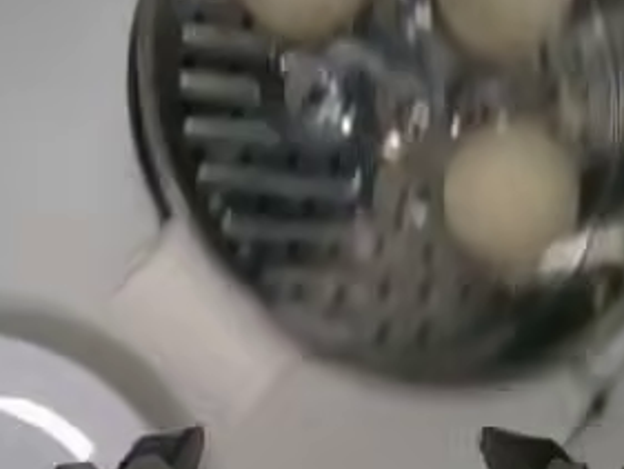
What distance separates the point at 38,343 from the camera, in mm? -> Maybe 496 mm.
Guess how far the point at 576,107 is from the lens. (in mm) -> It's roughly 425 mm from the lens.
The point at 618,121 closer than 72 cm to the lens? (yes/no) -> yes
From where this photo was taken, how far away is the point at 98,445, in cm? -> Approximately 48.6 cm.
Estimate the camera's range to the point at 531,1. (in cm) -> Roughly 38.8 cm.
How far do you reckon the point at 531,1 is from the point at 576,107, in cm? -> It comes to 7.2 cm.
